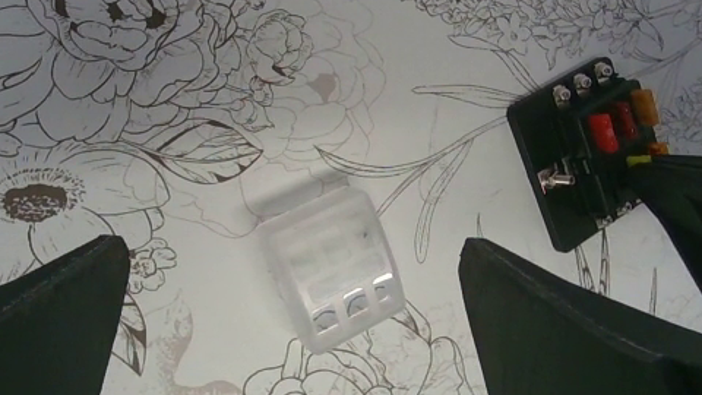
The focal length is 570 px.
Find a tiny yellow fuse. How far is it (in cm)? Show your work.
Location: (644, 103)
Edge pixels: (639, 90), (651, 126)
Apparent size = sqrt((651 - 639)**2 + (126 - 90)**2) = 38 px
Real size ~ 1.9 cm
Distance from the camera = focal length * real size / apparent size = 570 * 1.9 / 38 = 28.5 cm
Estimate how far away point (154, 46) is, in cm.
23.0
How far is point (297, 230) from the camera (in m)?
0.250
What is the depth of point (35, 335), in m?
0.098
